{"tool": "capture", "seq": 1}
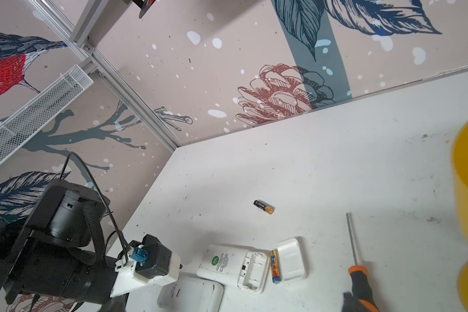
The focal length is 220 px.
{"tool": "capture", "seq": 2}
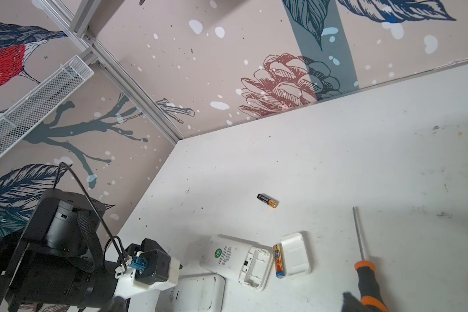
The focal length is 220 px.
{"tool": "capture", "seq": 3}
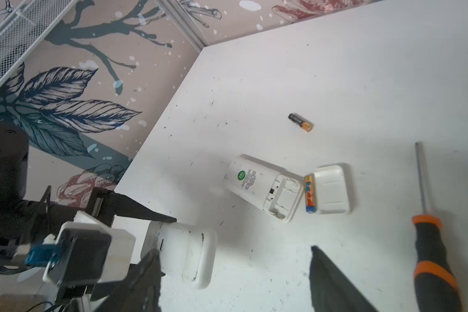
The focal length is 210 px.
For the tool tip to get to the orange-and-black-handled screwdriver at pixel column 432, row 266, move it 15.1 cm right, 6.3 cm down and 3.7 cm forward.
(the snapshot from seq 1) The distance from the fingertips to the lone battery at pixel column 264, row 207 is 30.3 cm.
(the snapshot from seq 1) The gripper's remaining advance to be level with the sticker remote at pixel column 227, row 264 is 19.7 cm.
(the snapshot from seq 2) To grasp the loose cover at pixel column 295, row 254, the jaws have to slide right.
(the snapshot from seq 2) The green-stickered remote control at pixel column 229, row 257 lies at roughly 34.8 cm from the camera.
